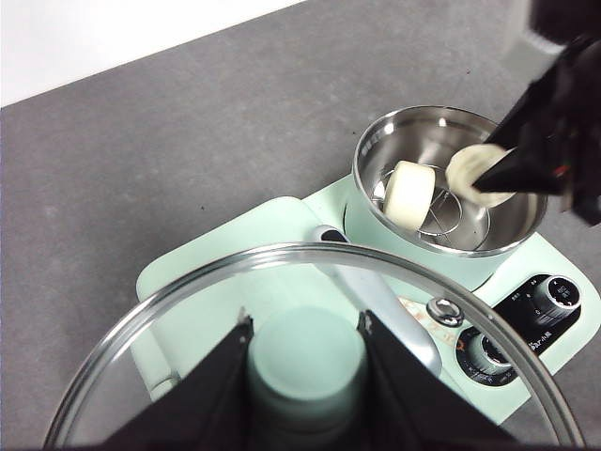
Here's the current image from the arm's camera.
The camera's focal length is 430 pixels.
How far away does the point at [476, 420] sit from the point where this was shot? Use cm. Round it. 7 cm
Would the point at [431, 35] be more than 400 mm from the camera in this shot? yes
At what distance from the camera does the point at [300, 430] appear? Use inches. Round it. 4 in
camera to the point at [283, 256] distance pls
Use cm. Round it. 17 cm
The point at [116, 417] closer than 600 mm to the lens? yes
